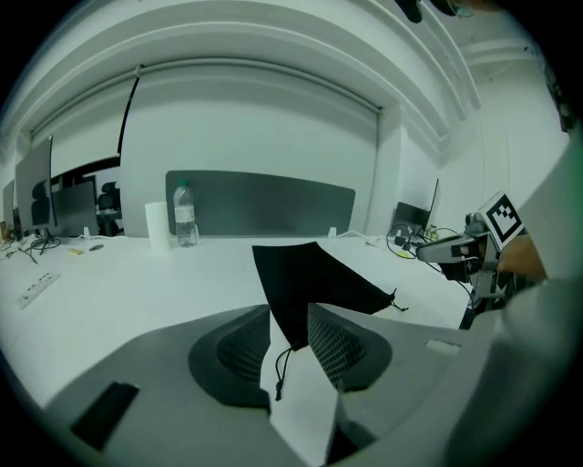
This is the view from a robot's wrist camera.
> Looking at this photo, is pixel 187,214 or pixel 214,285 farther from where the picture was taken? Answer in JSON.
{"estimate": "pixel 187,214"}
> Find the distance between the bag located at 310,283 and the camera. (Unit: inches) Answer in JSON.
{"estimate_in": 11.7}
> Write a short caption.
Gripper over black fabric on a white table
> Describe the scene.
A gripper reaches over a white table toward a black fabric item with cords at its corners. Behind it are a bottle, a white cylinder and a grey divider panel. Monitors stand to the left, and another device with a black-and-white square marker is on the right.
> For this image, determine the depth of pixel 364,184. (Unit: inches) Answer in JSON.
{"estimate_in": 37.6}
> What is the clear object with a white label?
It is a plastic bottle.
